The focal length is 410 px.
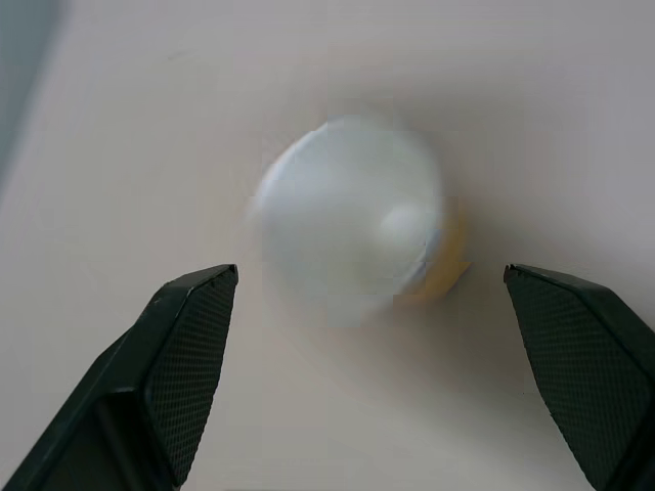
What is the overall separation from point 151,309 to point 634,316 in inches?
3.30

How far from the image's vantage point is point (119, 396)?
2.25 inches

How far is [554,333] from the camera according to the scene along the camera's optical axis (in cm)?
8.3

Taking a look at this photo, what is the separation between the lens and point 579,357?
0.245 ft

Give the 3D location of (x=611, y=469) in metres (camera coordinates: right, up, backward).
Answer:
(0.047, -0.037, -0.066)

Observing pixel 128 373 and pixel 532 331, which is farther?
pixel 532 331

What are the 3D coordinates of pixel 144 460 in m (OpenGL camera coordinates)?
(-0.029, -0.034, -0.063)

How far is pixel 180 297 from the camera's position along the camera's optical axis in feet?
0.24

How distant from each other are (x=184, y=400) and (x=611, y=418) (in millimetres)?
73

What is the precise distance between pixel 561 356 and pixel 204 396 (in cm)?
7.2

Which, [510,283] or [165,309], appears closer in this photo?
[165,309]

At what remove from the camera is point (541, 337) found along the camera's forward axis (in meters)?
0.09

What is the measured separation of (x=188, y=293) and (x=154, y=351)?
0.049ft

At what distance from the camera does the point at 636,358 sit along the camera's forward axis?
2.43 inches

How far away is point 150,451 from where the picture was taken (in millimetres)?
63

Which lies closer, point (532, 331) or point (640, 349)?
point (640, 349)

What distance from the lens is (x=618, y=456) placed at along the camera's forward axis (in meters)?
0.07

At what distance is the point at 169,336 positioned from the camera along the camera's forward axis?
0.215 feet

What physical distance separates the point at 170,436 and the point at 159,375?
0.01 m

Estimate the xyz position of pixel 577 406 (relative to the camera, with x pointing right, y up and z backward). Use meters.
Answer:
(0.048, -0.030, -0.076)

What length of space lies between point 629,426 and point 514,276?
41 millimetres
